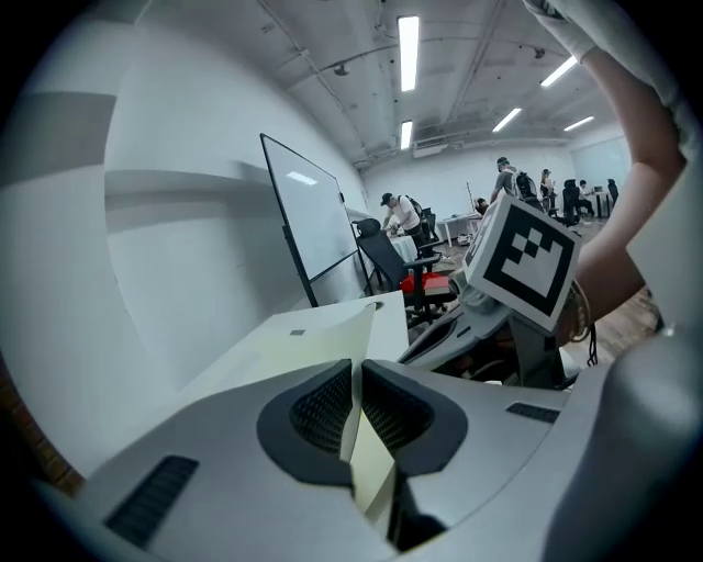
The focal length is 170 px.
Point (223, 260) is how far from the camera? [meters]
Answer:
0.688
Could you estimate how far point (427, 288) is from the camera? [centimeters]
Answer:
106.6
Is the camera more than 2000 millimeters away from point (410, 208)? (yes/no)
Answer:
yes
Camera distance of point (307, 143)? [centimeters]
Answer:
156.6
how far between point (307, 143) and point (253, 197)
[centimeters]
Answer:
123.4
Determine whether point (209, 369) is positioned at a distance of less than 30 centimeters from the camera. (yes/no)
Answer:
no
